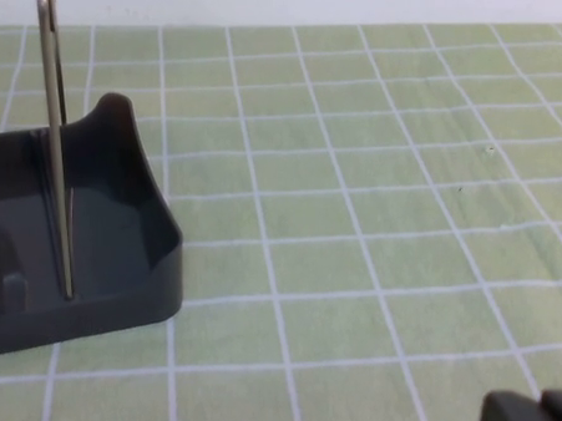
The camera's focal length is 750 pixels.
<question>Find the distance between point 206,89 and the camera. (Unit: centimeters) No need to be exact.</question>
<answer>49cm</answer>
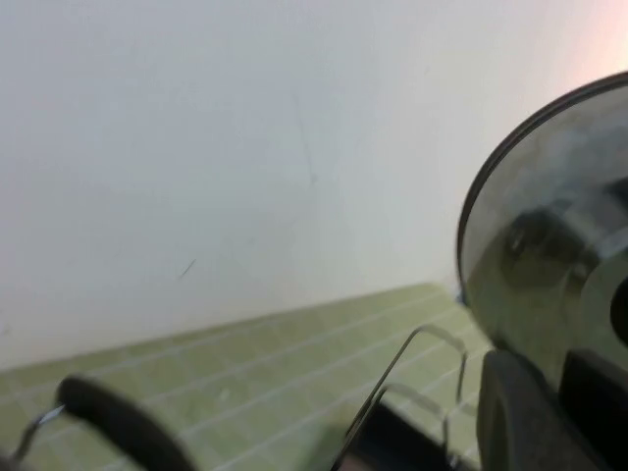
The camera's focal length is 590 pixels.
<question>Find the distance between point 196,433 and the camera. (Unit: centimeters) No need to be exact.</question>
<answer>49cm</answer>
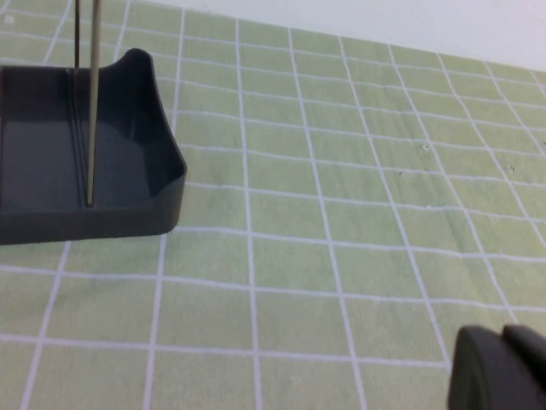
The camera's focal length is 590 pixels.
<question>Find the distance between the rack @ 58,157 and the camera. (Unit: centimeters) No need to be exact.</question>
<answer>36cm</answer>
